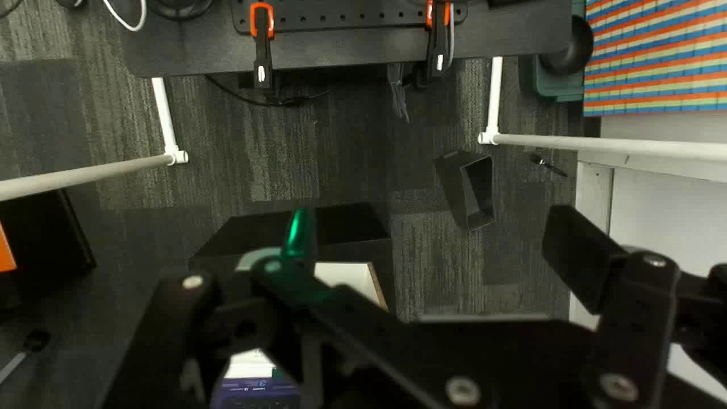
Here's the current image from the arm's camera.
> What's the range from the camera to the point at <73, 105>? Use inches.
About 57.0 inches
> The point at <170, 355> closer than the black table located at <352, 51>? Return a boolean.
True
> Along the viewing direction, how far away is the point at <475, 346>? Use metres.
About 0.085 metres
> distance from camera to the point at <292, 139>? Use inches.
About 60.2 inches
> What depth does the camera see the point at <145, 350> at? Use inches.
About 3.2 inches
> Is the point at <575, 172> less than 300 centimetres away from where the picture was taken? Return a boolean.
True
